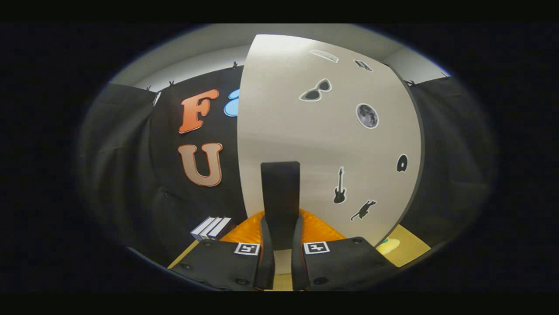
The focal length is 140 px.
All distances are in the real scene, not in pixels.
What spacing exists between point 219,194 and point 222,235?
36.2cm

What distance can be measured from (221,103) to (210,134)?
0.20 m

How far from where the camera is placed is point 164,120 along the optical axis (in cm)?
66.7

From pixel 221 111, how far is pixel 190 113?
0.21 m

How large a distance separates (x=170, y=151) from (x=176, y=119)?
0.756 feet

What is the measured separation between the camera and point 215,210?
0.74m

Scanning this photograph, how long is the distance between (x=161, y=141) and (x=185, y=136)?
0.24m

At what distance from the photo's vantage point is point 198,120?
659 millimetres

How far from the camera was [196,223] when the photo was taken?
75.9cm

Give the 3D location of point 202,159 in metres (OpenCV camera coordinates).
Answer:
(-0.433, -0.020, 0.687)

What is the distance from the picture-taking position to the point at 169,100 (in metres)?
0.66

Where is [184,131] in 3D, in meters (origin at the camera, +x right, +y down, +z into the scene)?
(-0.570, -0.207, 0.666)

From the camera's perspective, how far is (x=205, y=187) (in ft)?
2.35

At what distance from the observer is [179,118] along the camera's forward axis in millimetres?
662

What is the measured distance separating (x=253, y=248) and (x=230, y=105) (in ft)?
2.47

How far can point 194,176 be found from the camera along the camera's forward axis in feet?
2.32

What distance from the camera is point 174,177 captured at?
2.350 feet

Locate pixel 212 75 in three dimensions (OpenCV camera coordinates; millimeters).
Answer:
(-443, -639, 659)
